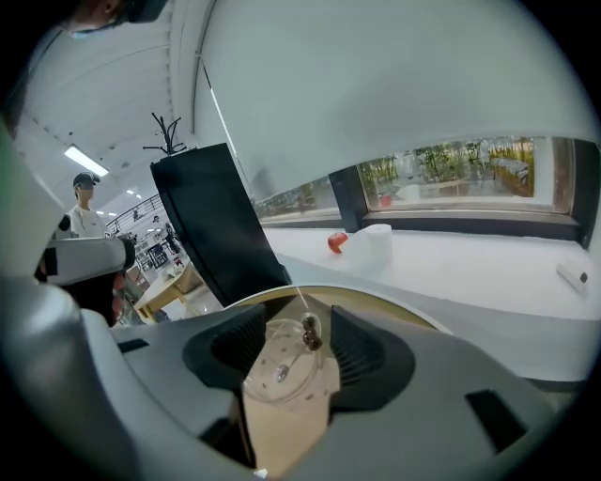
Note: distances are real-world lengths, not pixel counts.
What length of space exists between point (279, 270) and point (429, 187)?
0.89m

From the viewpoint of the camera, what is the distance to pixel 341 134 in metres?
0.40

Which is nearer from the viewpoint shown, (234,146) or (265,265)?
(265,265)

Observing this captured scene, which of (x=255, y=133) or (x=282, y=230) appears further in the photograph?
(x=282, y=230)

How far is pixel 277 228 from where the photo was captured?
4.276 feet

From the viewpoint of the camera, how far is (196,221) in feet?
1.88

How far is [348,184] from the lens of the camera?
554 millimetres

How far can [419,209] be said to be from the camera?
47.5cm

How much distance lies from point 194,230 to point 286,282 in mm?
620

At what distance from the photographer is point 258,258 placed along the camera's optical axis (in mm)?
785

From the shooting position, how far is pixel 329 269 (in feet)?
1.62

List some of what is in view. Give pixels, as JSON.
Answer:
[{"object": "clear cup", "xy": [287, 389]}, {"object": "spoon", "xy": [307, 329]}]

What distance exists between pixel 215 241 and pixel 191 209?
190mm

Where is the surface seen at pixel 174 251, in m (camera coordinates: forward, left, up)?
(4.142, 4.589, -0.465)

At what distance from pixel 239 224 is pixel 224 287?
336mm

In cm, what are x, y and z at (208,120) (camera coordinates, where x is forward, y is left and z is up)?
(117.6, 105.1, 135.0)

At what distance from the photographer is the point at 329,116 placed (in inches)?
15.52

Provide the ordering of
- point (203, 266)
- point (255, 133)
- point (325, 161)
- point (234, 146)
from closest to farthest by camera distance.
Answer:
point (325, 161)
point (203, 266)
point (255, 133)
point (234, 146)
